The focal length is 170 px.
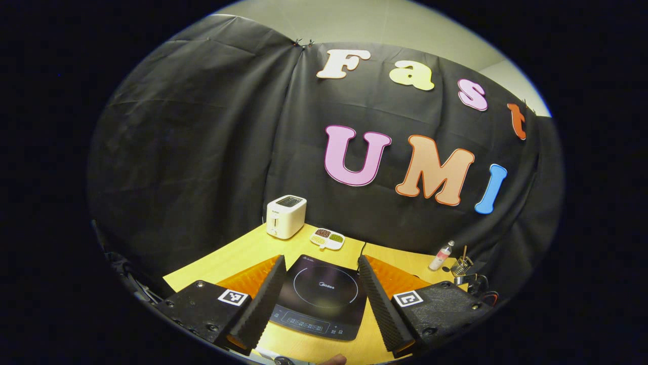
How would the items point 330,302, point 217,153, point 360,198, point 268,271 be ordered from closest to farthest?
point 268,271, point 330,302, point 217,153, point 360,198

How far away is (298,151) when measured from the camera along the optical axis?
2.582 feet

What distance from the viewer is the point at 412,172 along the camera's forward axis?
0.626 meters

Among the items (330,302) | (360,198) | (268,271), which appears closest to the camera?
(268,271)

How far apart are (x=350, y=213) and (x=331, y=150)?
349 millimetres

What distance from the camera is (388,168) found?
67.0cm

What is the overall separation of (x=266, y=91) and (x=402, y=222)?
3.302 ft

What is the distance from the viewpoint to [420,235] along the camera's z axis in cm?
66.6

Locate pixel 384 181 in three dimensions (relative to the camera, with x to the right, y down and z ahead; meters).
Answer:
(0.267, -0.029, 0.686)

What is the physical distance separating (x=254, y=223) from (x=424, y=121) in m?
1.059

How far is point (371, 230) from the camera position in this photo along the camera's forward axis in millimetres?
749

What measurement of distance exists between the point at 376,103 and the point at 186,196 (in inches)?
37.45

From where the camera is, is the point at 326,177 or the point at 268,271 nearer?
the point at 268,271

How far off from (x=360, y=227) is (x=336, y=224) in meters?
0.120

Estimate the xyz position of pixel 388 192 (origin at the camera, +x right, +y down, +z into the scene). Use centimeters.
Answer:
(28.9, 3.0, 69.0)

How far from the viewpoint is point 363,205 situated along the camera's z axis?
73.8cm

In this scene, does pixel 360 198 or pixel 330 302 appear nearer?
pixel 330 302

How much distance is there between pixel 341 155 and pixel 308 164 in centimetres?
17.3

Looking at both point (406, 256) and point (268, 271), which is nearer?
point (268, 271)

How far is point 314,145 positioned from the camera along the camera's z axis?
76.0cm

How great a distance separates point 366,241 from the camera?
767 mm

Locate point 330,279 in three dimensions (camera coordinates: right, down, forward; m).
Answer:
(0.018, 0.320, 0.422)

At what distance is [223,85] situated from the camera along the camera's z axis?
0.461 metres
